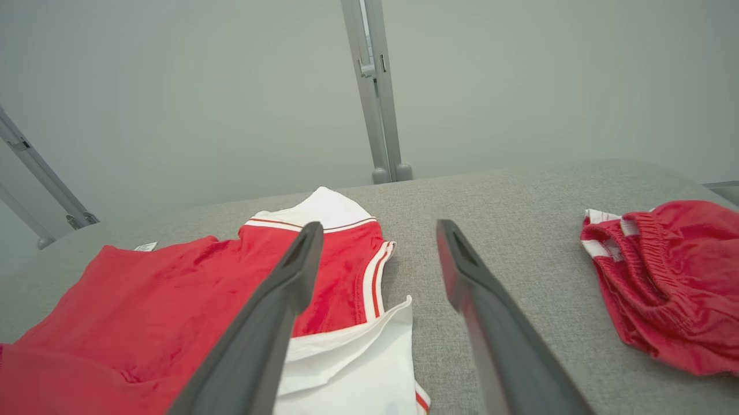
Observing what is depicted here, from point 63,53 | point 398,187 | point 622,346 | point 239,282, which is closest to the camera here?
point 622,346

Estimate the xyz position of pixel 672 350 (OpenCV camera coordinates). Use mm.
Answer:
(191, 91, 166)

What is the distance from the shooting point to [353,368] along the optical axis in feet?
0.670

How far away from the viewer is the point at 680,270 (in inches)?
7.90

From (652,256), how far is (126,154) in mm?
959

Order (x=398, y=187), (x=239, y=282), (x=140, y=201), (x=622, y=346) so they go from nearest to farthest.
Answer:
(x=622, y=346)
(x=239, y=282)
(x=398, y=187)
(x=140, y=201)

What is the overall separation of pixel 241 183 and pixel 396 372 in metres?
0.629

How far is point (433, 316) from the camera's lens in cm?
23.2

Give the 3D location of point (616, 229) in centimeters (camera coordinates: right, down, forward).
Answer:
(20.9, 1.9, 23.3)

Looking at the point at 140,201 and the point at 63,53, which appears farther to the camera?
the point at 140,201

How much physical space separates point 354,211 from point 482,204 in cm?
15.6

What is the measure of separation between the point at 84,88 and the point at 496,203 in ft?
2.748

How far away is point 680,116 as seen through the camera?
53.3 centimetres

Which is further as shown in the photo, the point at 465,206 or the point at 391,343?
the point at 465,206

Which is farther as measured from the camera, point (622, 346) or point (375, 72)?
point (375, 72)

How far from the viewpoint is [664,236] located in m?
0.216

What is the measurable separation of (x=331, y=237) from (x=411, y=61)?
1.250 feet

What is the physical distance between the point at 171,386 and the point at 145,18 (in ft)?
2.002

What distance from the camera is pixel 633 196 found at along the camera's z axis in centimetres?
31.9

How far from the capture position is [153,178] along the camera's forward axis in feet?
2.368

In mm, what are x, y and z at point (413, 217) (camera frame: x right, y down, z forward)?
(54, 13, 340)

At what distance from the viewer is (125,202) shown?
78.6cm

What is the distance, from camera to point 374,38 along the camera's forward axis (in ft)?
1.621
